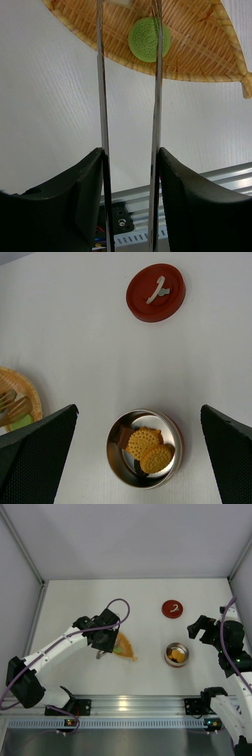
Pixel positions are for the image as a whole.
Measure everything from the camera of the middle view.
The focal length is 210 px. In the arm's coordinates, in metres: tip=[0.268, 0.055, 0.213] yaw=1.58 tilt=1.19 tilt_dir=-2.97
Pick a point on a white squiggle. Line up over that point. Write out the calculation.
White squiggle: at (158, 288)
Where the gripper would land: (184, 424)
Gap right in the picture ≈ -0.024 m
Gap up in the picture ≈ 0.229 m
Picture right, in the arm's axes = (cos(yaw), sin(yaw)) = (cos(1.58), sin(1.58)) = (-0.009, 1.000)
Picture up, in the arm's axes = (-sin(yaw), cos(yaw)) = (-1.000, -0.009)
Move = gap right × picture right + gap up × picture up = -0.024 × (-0.009, 1.000) + 0.229 × (-1.000, -0.009) = (-0.229, -0.026) m
New position = tip + move = (0.268, 0.055) + (-0.229, -0.026) = (0.039, 0.029) m
Distance to move = √((-0.229)² + (-0.026)²) = 0.230 m
Lined up before moving (within 0.02 m)? 0.230 ≥ 0.02, so no
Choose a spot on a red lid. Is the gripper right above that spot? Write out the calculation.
Red lid: at (156, 306)
Where the gripper would land: (184, 424)
Gap right in the picture ≈ -0.036 m
Gap up in the picture ≈ 0.212 m
Picture right, in the arm's axes = (cos(yaw), sin(yaw)) = (cos(1.58), sin(1.58)) = (-0.009, 1.000)
Picture up, in the arm's axes = (-sin(yaw), cos(yaw)) = (-1.000, -0.009)
Move = gap right × picture right + gap up × picture up = -0.036 × (-0.009, 1.000) + 0.212 × (-1.000, -0.009) = (-0.212, -0.038) m
New position = tip + move = (0.268, 0.055) + (-0.212, -0.038) = (0.056, 0.017) m
Distance to move = √((-0.212)² + (-0.038)²) = 0.215 m
Lined up (within 0.02 m)? 0.215 ≥ 0.02, so no
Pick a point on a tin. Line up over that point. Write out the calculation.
Tin: at (132, 421)
Where the gripper would land: (184, 424)
Gap right in the picture ≈ -0.085 m
Gap up in the picture ≈ 0.007 m
Picture right, in the arm's axes = (cos(yaw), sin(yaw)) = (cos(1.58), sin(1.58)) = (-0.009, 1.000)
Picture up, in the arm's axes = (-sin(yaw), cos(yaw)) = (-1.000, -0.009)
Move = gap right × picture right + gap up × picture up = -0.085 × (-0.009, 1.000) + 0.007 × (-1.000, -0.009) = (-0.006, -0.085) m
New position = tip + move = (0.268, 0.055) + (-0.006, -0.085) = (0.262, -0.030) m
Distance to move = √((-0.006)² + (-0.085)²) = 0.085 m
Lined up before moving (within 0.02 m)? 0.085 ≥ 0.02, so no
